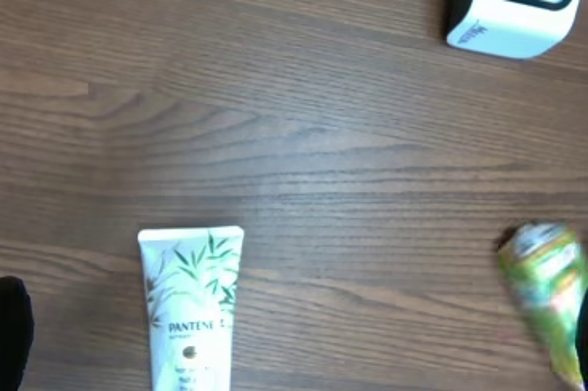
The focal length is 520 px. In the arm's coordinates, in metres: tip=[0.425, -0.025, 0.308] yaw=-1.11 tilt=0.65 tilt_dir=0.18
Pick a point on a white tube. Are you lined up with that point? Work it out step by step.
White tube: at (191, 334)
Spot straight below the gripper: (209, 230)
Offset right in the image ≈ -0.011 m
Offset up in the image ≈ -0.071 m
Image right, in the arm's axes = (cos(yaw), sin(yaw)) = (cos(-1.11), sin(-1.11)) = (0.445, -0.896)
Image up, in the arm's axes = (-sin(yaw), cos(yaw)) = (0.896, 0.445)
Move = offset right × image right + offset up × image up = -0.011 × (0.445, -0.896) + (-0.071) × (0.896, 0.445) = (-0.069, -0.022) m
Goal = tip + move = (0.425, -0.025) + (-0.069, -0.022) = (0.356, -0.047) m
Distance to move = √((-0.069)² + (-0.022)²) = 0.072 m
Lined up (within 0.02 m)? 0.072 ≥ 0.02, so no
